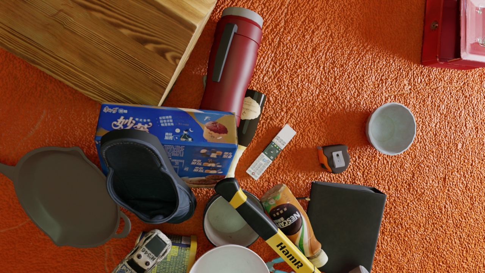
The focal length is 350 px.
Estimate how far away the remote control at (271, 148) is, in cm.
68.5
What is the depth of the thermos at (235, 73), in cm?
61.0
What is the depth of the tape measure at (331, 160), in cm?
69.6
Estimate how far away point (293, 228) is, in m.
0.622
